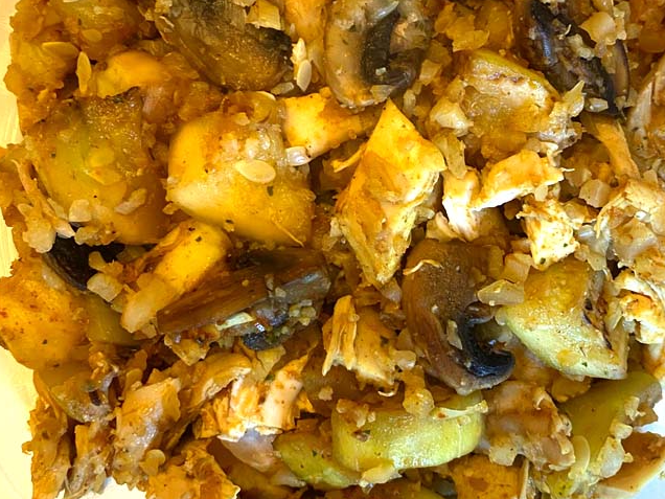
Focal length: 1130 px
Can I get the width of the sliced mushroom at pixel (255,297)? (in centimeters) Just about 2.5 cm.
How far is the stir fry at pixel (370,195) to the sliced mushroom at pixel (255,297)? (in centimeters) About 4.1 cm apart.
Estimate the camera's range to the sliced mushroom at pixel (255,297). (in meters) The depth is 0.297 m.
